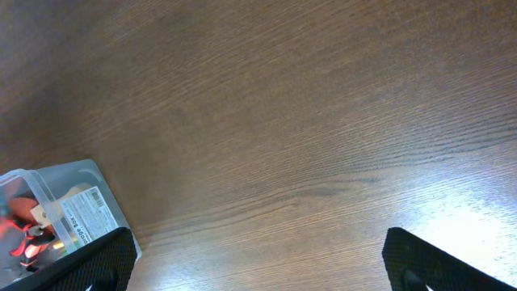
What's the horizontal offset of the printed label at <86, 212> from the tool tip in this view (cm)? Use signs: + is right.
-21
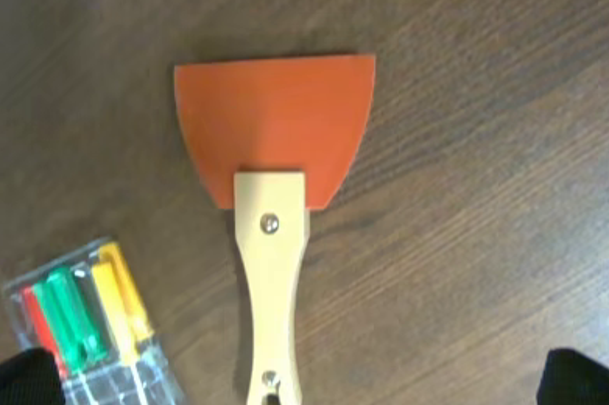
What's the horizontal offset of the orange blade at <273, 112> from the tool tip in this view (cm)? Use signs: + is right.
-1
